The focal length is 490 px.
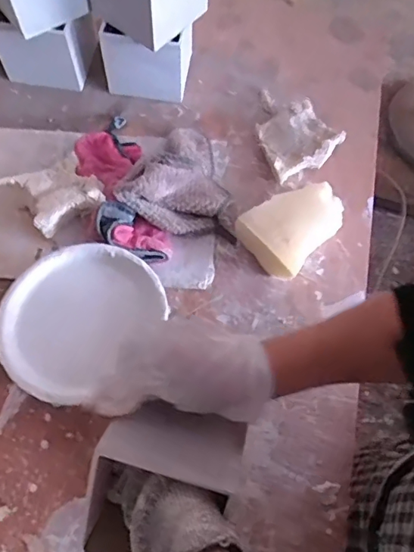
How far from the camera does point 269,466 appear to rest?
0.526 m

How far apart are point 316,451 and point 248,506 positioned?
0.294 feet

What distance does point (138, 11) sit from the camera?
586mm

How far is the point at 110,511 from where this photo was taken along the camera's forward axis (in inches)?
17.70

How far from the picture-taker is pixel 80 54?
0.702 metres

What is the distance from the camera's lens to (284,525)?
506mm

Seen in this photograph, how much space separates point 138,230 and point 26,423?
249 millimetres

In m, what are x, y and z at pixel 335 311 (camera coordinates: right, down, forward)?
(0.157, 0.042, 0.598)

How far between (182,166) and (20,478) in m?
0.385

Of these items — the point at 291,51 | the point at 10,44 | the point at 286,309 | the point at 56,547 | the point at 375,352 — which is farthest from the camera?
the point at 291,51

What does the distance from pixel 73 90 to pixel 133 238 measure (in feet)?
0.931

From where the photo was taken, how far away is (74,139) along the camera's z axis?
686 mm

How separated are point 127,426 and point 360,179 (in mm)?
475

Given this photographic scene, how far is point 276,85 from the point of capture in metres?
0.770

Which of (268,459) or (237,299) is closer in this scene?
(268,459)

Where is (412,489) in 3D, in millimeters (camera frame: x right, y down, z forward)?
(164, 169, 401)

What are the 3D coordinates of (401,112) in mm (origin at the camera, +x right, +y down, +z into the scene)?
(618, -520, 1510)

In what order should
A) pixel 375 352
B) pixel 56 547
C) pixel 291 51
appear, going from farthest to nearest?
pixel 291 51 > pixel 56 547 > pixel 375 352

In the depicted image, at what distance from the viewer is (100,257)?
1.869ft

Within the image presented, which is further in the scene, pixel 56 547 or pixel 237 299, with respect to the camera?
pixel 237 299

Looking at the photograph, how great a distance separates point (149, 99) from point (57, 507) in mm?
536

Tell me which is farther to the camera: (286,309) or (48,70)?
(48,70)

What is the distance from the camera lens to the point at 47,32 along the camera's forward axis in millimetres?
647
